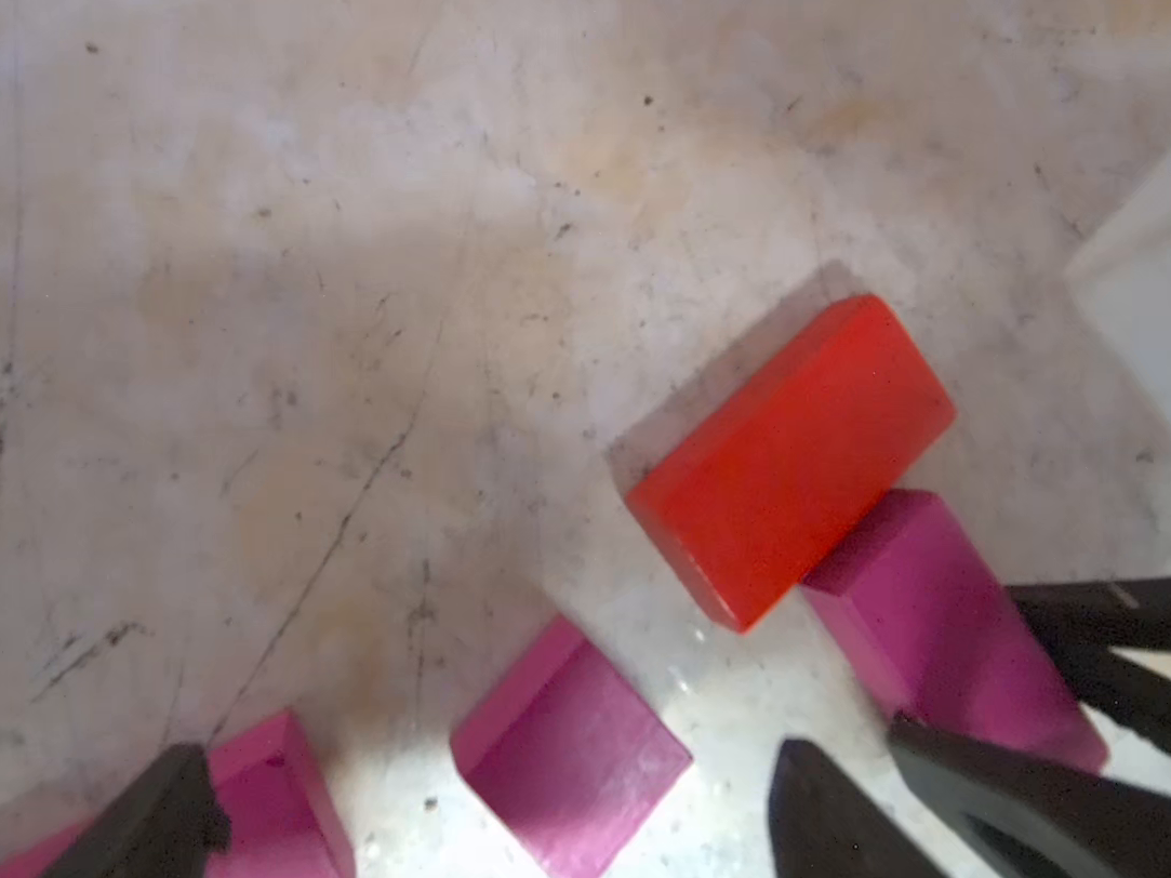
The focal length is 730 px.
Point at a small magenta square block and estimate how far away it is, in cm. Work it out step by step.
Pixel: (570, 783)
Edges: (502, 824), (635, 691)
Apparent size = sqrt((635 - 502)^2 + (824 - 691)^2) = 188 px
Physical size ≈ 3.0 cm
Distance from the camera = focal length * physical size / apparent size = 730 * 3.0 / 188 = 11.6 cm
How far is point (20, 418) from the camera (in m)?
0.12
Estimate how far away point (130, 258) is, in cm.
12.9
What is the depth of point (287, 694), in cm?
12.9
